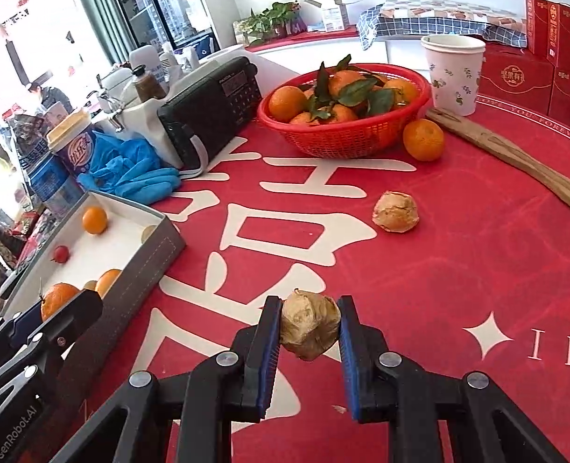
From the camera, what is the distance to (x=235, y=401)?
0.219 feet

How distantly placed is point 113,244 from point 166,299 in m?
0.123

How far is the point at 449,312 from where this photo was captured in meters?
0.136

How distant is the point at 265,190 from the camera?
0.847ft

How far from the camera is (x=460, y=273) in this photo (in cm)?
14.9

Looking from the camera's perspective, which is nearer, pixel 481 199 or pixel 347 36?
pixel 481 199

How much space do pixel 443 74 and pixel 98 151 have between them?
1.463 ft

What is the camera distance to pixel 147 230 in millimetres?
229

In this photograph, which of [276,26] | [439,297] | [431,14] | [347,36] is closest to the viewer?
[439,297]

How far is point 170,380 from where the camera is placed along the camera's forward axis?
0.075 meters

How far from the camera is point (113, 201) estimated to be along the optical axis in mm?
288

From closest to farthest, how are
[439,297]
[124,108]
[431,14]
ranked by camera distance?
[439,297] → [124,108] → [431,14]

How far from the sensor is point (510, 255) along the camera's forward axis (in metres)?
0.142

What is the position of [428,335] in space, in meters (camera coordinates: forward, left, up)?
(0.132, -0.075, -0.056)

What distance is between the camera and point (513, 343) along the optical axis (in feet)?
0.358

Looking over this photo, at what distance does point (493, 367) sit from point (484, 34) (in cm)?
145.4

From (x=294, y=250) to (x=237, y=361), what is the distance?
0.127 meters

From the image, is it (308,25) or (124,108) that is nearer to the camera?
(124,108)

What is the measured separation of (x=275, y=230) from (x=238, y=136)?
0.625ft

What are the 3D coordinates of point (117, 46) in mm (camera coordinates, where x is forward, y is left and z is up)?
(1772, 1470, 1551)

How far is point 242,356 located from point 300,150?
0.239 meters

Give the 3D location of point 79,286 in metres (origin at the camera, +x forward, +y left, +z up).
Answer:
(0.248, 0.223, -0.058)

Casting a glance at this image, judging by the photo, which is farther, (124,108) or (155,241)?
(124,108)
